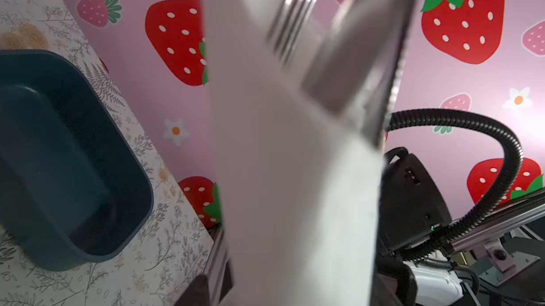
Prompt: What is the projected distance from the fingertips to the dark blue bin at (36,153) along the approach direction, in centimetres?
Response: 26.2 cm more.

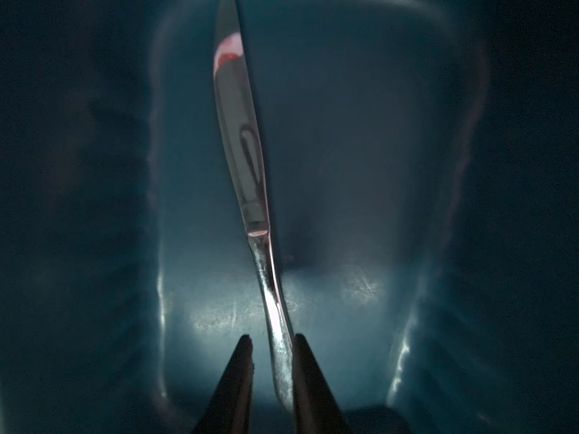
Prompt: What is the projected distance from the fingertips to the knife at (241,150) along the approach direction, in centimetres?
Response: 4.8 cm more.

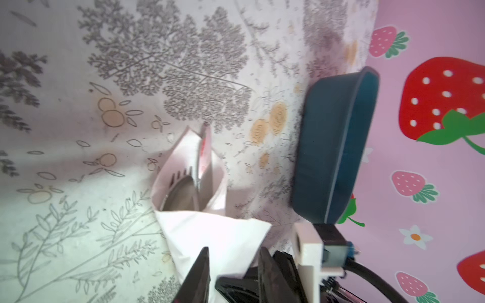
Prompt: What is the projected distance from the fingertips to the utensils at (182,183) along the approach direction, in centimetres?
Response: 6.0 cm more.

